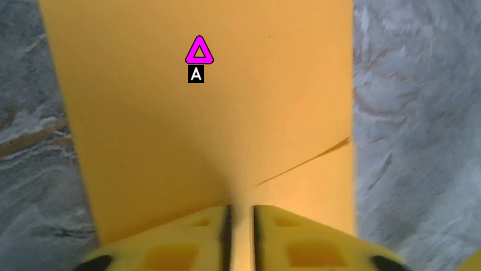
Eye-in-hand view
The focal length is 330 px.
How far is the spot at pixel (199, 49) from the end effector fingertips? Around 50 mm.
